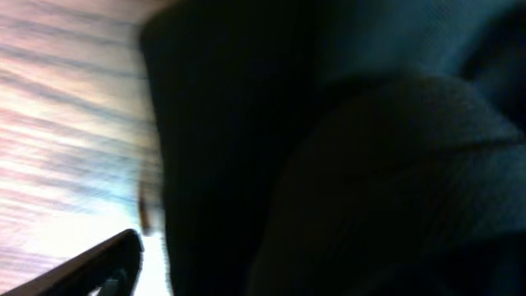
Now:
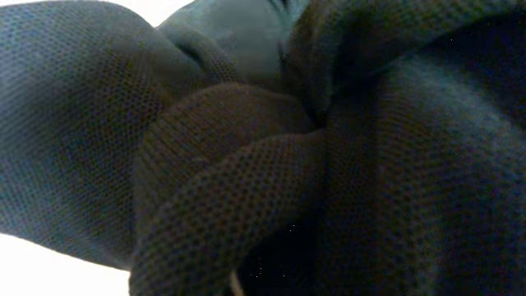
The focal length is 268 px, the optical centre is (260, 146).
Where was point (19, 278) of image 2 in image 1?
out of view
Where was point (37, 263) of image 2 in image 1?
out of view
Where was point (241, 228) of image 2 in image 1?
moved
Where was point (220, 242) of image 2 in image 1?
moved
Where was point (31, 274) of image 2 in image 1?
out of view
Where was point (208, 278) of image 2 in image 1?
on the gripper
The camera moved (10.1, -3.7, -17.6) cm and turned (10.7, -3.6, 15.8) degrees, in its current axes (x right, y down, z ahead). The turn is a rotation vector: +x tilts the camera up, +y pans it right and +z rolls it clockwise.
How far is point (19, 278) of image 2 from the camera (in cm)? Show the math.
In image 1: out of view, so can't triangulate
Depth by eye ≈ 27.1 cm
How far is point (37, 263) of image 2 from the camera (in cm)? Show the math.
In image 1: out of view, so can't triangulate
Depth by eye ≈ 27.0 cm
